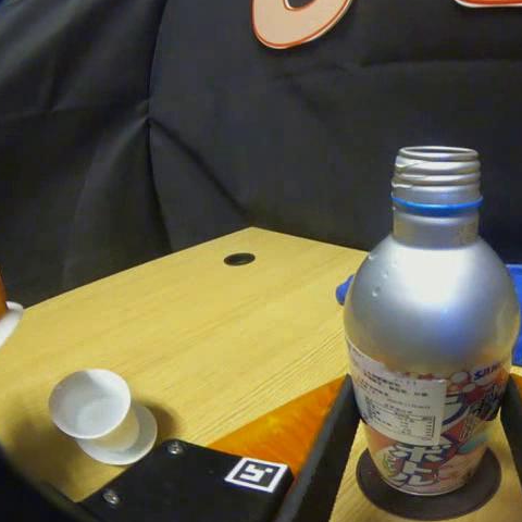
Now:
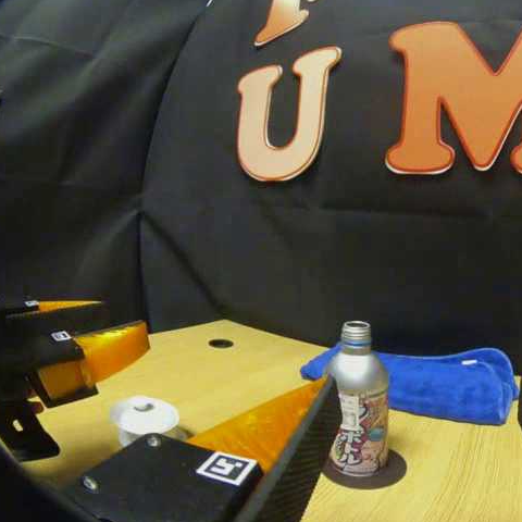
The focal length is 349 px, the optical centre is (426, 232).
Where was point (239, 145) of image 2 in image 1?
[255, 19]
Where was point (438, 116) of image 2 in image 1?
out of view
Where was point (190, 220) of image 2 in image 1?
[203, 116]
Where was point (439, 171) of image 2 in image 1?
out of view
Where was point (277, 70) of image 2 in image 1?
out of view
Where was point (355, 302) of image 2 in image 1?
hidden
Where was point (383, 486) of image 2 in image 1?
[464, 513]
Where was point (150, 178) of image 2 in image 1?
[159, 84]
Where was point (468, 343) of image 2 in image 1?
out of view
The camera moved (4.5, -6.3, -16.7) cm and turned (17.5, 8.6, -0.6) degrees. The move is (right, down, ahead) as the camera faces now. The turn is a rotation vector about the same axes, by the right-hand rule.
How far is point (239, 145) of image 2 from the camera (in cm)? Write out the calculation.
Same point in image 1: (255, 19)
Lens distortion: too large to triangulate
Estimated depth ≈ 66.6 cm
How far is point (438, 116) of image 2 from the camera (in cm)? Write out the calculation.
Same point in image 1: out of view, so can't triangulate
Estimated depth ≈ 51.0 cm
